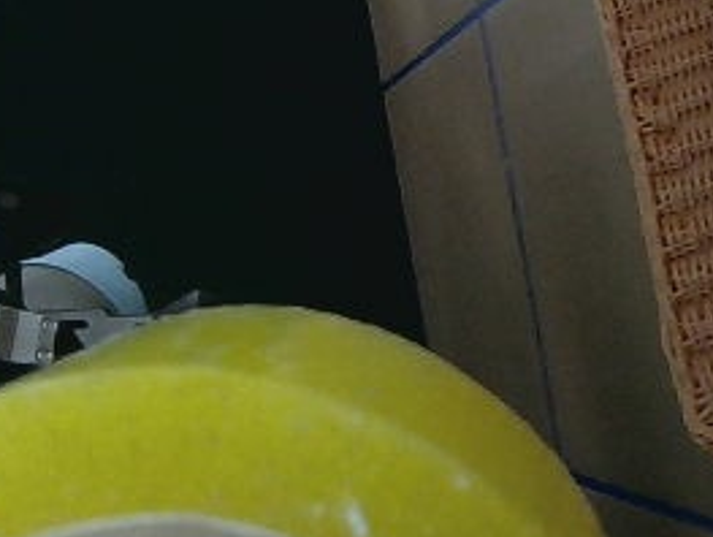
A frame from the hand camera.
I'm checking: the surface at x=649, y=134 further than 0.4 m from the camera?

yes

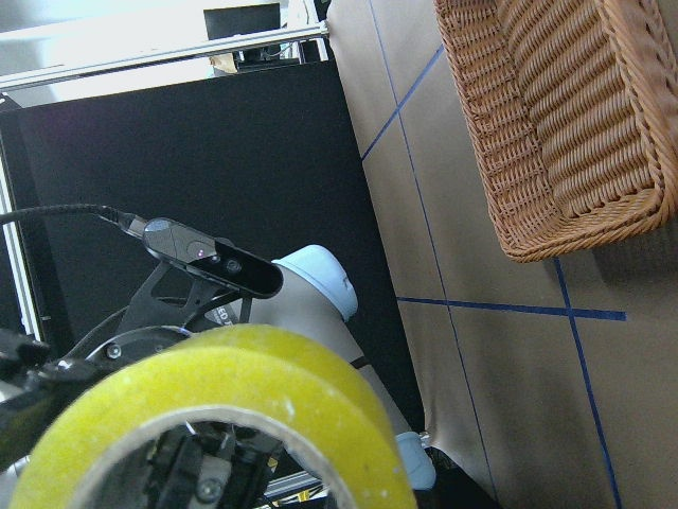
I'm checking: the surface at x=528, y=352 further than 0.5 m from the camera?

yes

